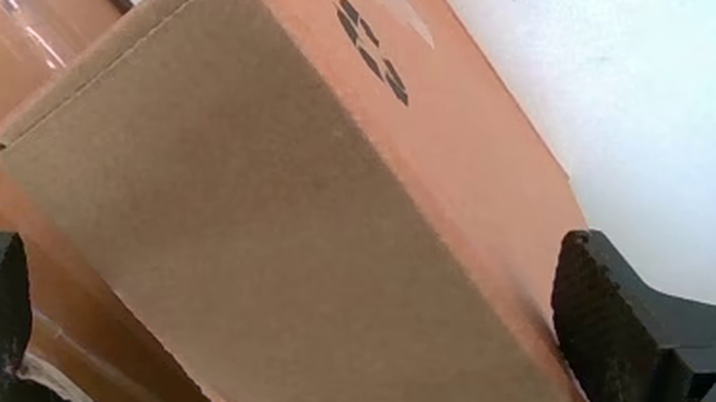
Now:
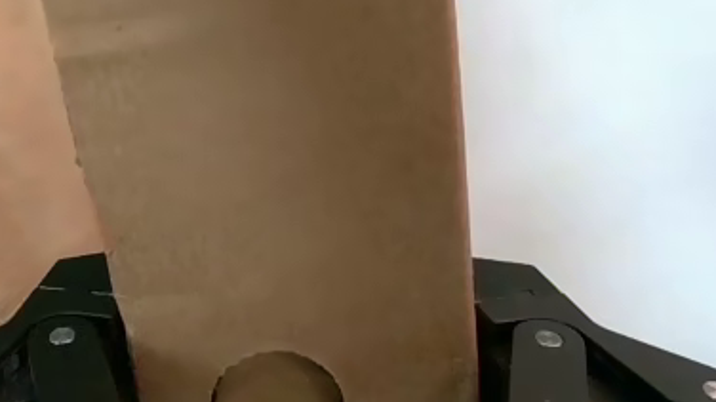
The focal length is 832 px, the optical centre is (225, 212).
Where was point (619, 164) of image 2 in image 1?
out of view
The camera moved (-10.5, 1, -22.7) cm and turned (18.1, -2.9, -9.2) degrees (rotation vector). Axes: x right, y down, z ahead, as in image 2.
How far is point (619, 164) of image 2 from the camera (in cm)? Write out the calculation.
Match in image 1: out of view, so can't triangulate
Depth ≈ 55.5 cm
